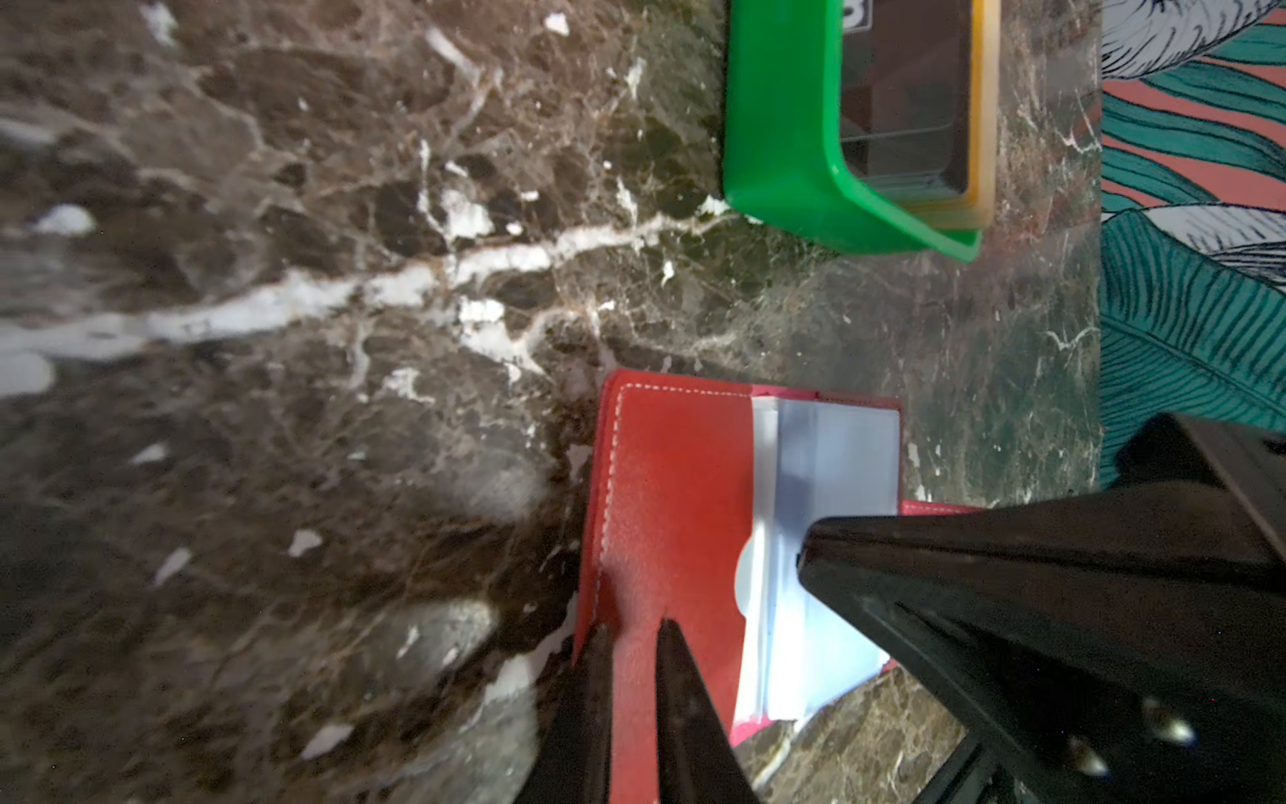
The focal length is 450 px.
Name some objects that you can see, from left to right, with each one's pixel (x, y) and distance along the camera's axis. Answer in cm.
- red leather wallet: [668, 520], 12.1 cm
- green plastic box: [785, 167], 11.2 cm

